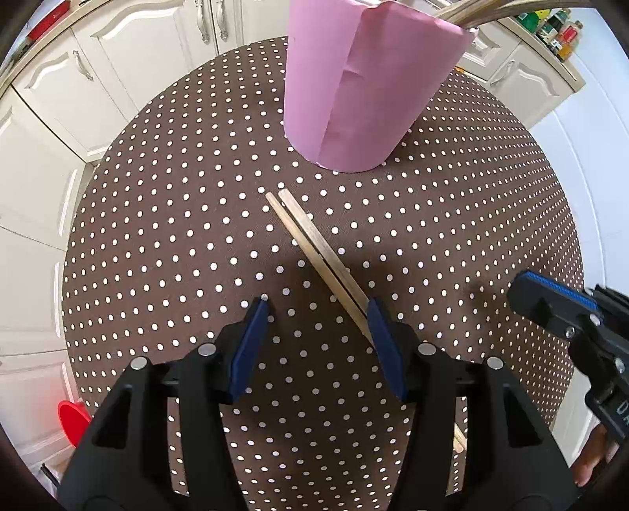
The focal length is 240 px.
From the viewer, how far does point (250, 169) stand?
136mm

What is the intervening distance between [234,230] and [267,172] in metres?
0.039

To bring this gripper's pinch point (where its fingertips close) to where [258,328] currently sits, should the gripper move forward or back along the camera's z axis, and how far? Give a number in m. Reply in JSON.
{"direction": "back", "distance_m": 0.032}

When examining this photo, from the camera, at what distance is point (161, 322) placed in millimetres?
110

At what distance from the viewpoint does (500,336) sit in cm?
13.1

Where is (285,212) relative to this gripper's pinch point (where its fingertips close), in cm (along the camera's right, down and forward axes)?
(-1.6, -5.1, 0.1)

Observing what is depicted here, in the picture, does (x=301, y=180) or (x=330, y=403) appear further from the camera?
(x=301, y=180)

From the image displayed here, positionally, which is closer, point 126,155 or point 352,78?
point 352,78

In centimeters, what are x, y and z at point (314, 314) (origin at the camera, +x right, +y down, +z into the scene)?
(-0.1, 3.7, 12.1)

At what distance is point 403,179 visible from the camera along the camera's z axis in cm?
14.8

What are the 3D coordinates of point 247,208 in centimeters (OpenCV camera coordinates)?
(-3.8, -1.9, 13.0)

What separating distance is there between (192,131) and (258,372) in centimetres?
15.6

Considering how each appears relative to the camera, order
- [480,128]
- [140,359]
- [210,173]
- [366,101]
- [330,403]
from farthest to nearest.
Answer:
[480,128], [210,173], [330,403], [366,101], [140,359]

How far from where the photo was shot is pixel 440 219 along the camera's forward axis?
14.5 centimetres

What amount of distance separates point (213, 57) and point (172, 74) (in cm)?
13.4

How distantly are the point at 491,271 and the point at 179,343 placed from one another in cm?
20.8

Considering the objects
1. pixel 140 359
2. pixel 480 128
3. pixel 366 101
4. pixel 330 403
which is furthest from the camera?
pixel 480 128

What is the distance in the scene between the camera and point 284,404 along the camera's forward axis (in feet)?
0.355

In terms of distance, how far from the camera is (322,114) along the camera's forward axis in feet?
0.330

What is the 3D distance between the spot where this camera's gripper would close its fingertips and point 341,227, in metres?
0.046

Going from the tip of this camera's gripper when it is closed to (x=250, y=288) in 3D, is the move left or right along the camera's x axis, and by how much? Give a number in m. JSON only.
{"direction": "left", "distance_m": 0.033}

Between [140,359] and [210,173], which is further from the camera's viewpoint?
[210,173]

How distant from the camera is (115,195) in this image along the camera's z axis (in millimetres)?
123

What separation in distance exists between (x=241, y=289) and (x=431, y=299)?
0.359ft

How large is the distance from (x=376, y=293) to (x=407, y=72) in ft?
0.356

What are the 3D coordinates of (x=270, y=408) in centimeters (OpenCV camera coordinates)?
(-2.4, 8.9, 10.7)

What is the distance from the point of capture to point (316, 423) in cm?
10.7
